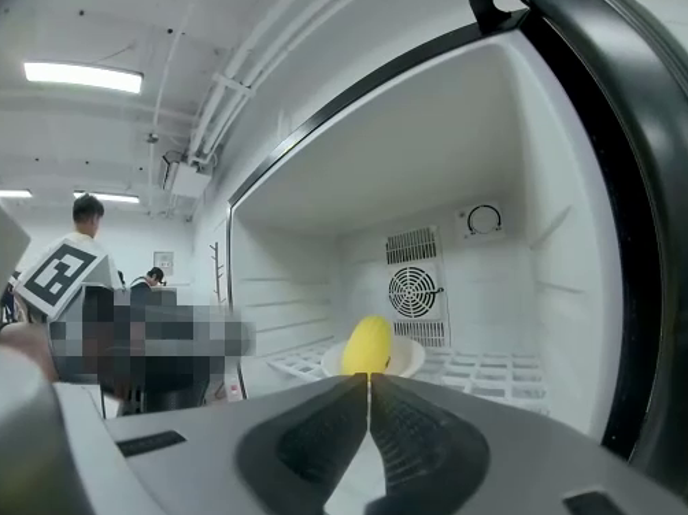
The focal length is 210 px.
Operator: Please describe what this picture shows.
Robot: A gripper is positioned in front of an open, white-lined, refrigerator-like compartment containing a yellow object on a white dish, with people visible in a bright room to the left.
Operator: depth from camera for the fan grille at <414, 289>
In cm, please.
Robot: 31.4
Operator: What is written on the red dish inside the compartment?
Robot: The dish is white, with no visible writing.
Operator: Check whether the width of the fan grille at <414, 289> is under 3.9 centimetres.
Robot: no
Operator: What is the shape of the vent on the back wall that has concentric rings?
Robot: The vent is circular.
